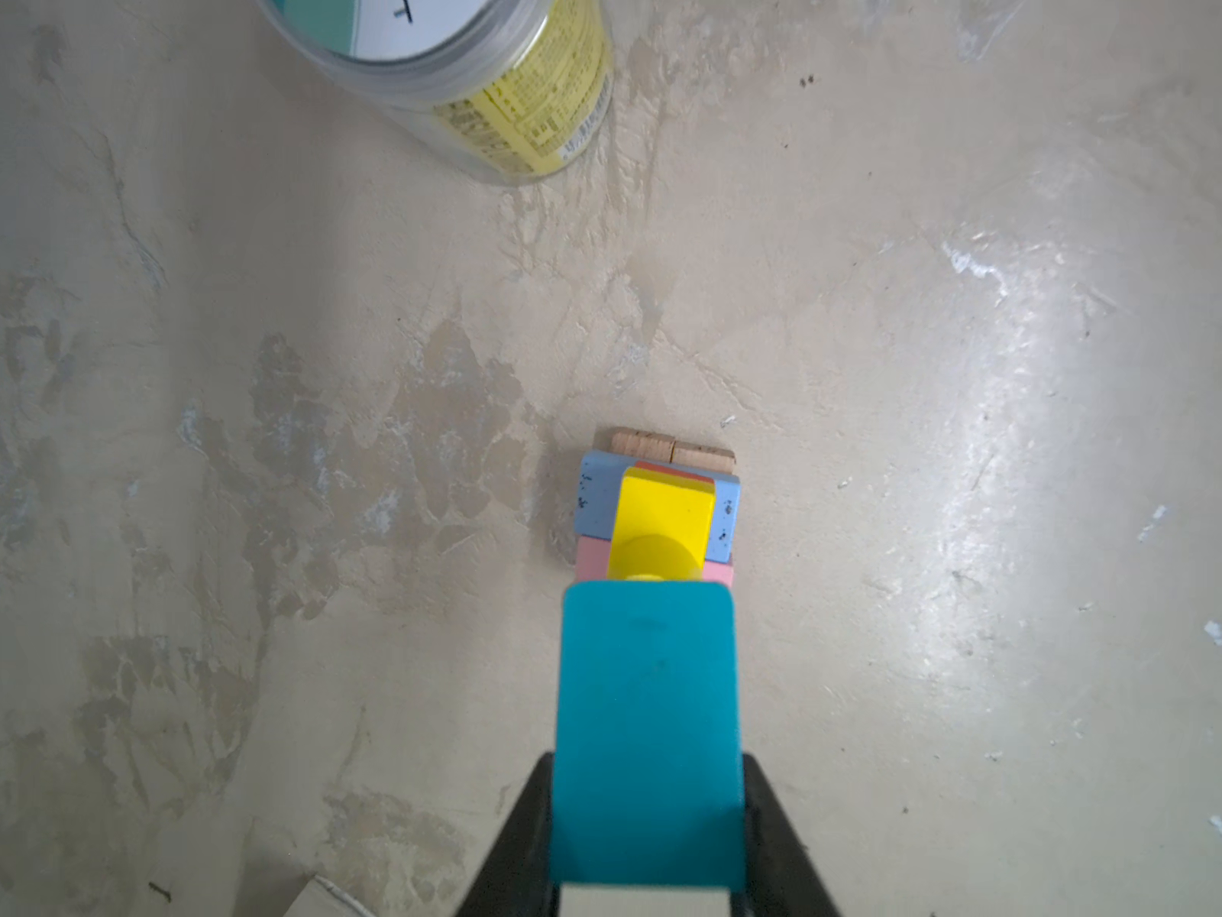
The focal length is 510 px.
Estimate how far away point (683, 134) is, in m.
0.20
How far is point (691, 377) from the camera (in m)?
0.21
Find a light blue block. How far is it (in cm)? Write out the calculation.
Pixel: (648, 743)
Endpoints: (556, 734), (740, 736)
Apparent size = sqrt((740 - 556)^2 + (736 - 734)^2) = 184 px
Actual size ≈ 3.0 cm
Depth = focal length * actual size / apparent size = 510 * 3.0 / 184 = 8.3 cm
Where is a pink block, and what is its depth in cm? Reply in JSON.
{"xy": [592, 558], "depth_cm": 19.8}
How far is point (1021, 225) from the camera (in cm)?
19.0
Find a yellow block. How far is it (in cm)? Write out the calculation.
Pixel: (663, 510)
Endpoints: (615, 521), (708, 536)
Apparent size = sqrt((708 - 615)^2 + (536 - 521)^2) = 94 px
Actual size ≈ 3.0 cm
Depth = focal length * actual size / apparent size = 510 * 3.0 / 94 = 16.3 cm
